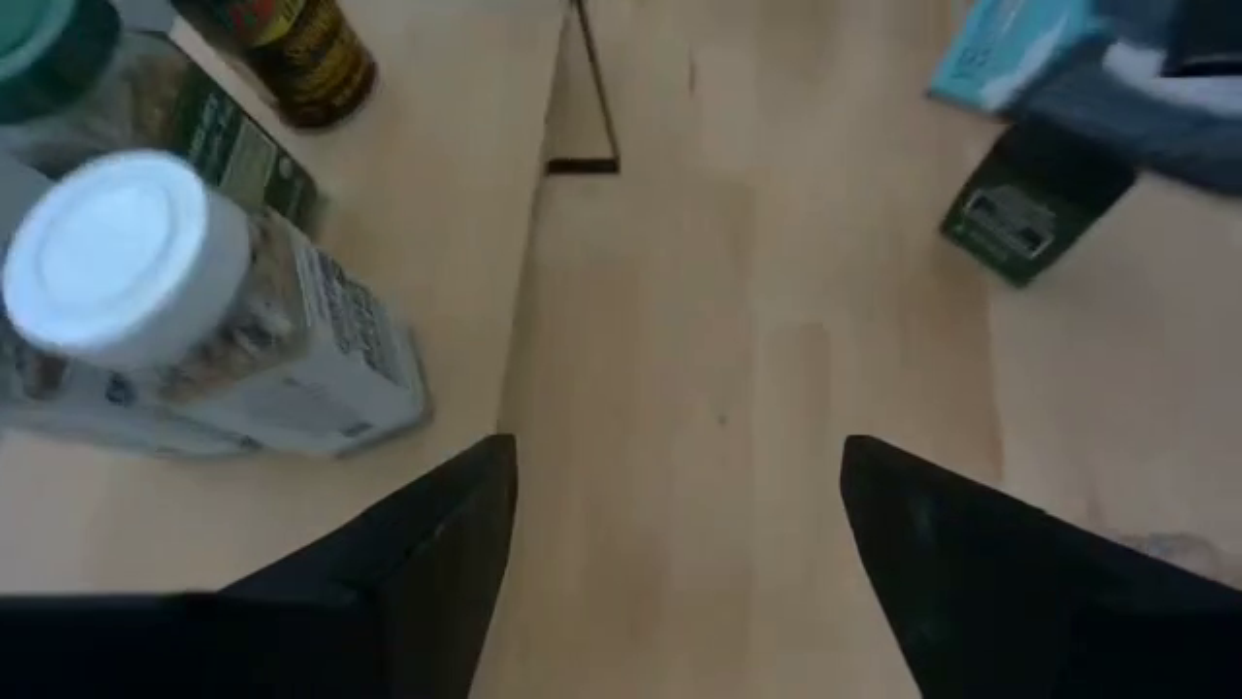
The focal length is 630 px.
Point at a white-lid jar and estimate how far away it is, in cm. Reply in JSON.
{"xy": [185, 319], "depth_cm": 12.8}
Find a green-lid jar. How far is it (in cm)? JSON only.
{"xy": [70, 57], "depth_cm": 15.2}
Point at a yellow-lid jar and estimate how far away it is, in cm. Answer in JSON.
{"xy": [292, 47], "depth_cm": 22.5}
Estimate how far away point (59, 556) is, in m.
0.22
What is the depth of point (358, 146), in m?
0.26
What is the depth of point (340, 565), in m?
0.06
